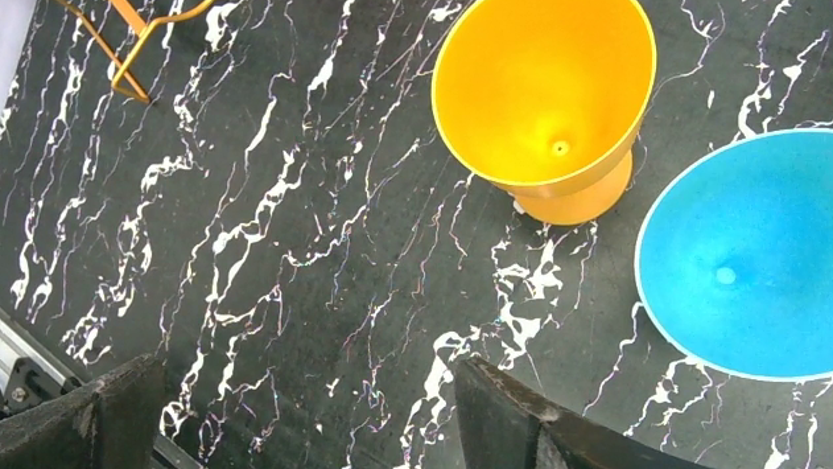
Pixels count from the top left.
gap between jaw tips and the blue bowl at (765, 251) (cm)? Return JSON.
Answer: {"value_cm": 24}
